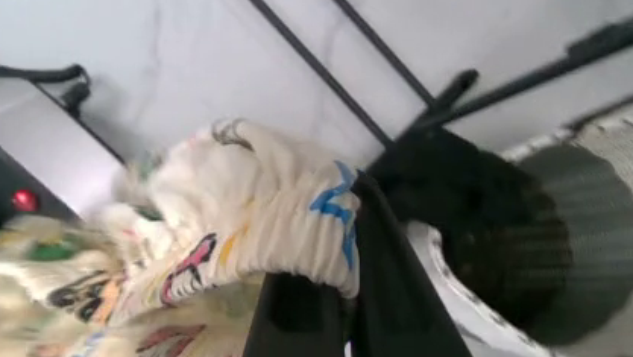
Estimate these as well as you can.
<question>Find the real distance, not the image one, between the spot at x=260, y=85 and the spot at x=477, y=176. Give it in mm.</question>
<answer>About 554 mm.</answer>
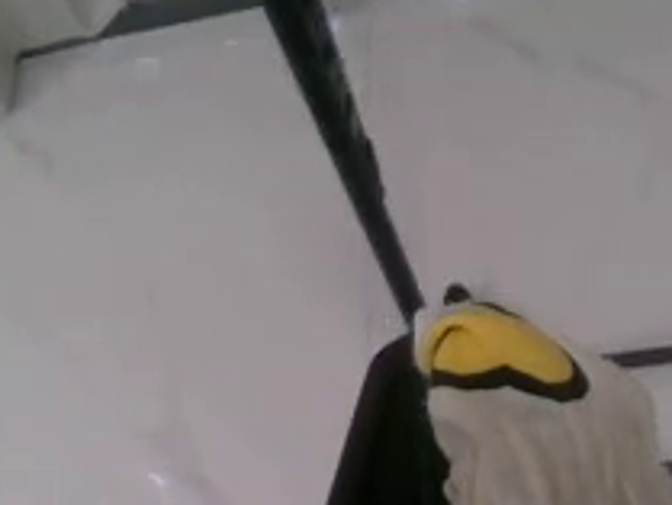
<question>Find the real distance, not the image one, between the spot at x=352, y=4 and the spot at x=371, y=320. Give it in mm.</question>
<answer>About 572 mm.</answer>
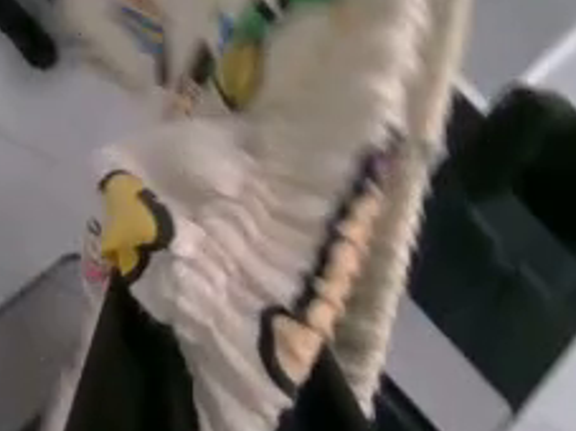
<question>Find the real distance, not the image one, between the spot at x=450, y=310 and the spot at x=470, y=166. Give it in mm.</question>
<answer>About 107 mm.</answer>
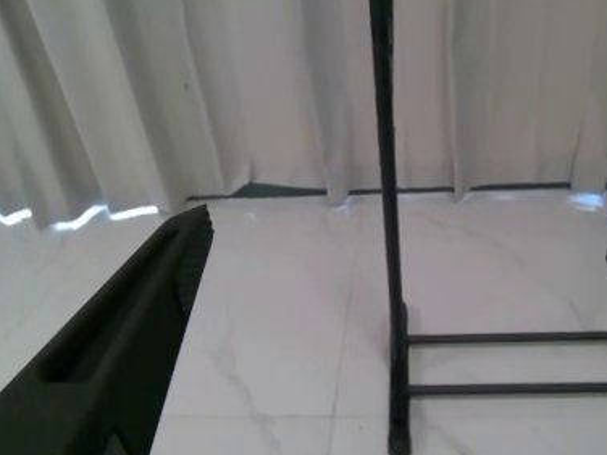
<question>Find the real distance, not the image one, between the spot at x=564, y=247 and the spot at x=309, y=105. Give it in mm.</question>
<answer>About 846 mm.</answer>
